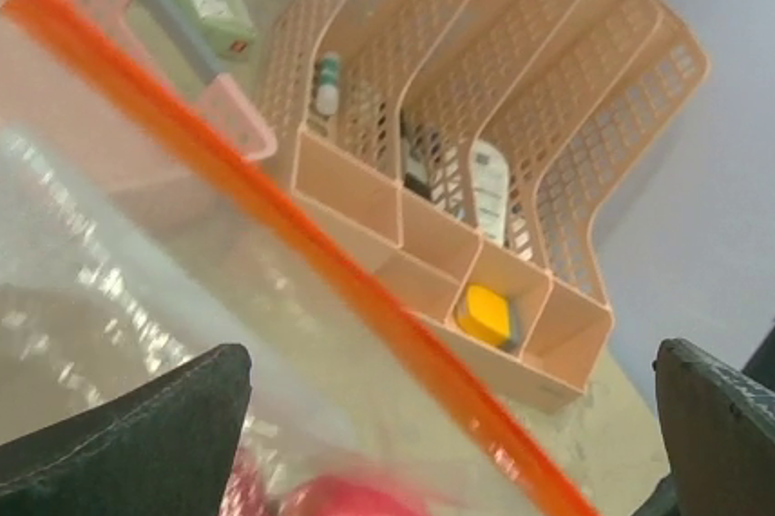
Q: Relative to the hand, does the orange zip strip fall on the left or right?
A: left
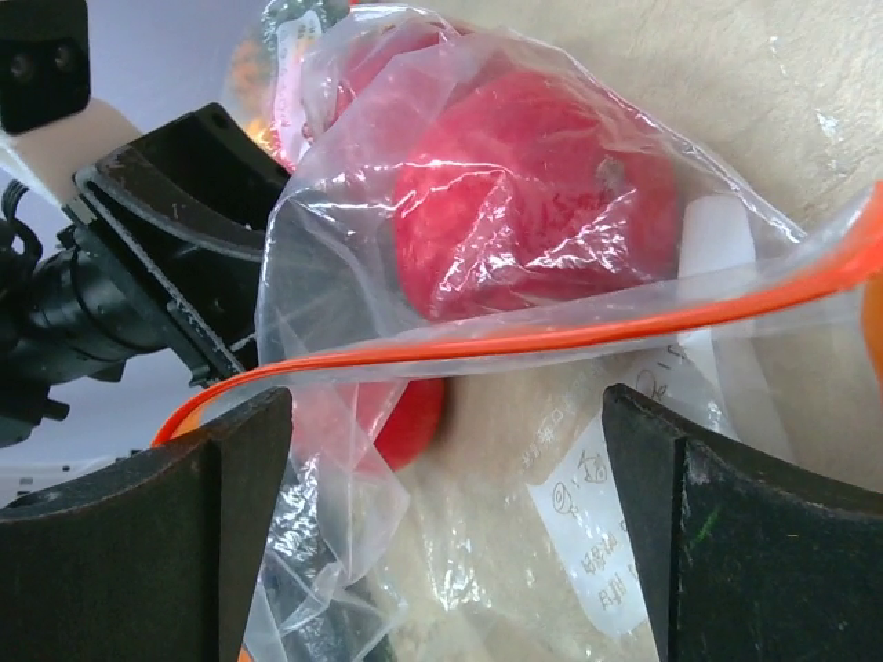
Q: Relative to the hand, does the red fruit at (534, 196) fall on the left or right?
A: right
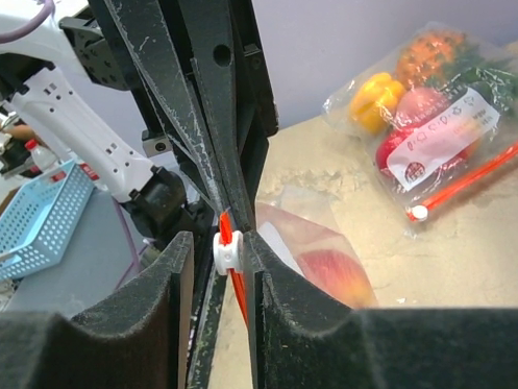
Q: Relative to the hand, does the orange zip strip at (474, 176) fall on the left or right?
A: right
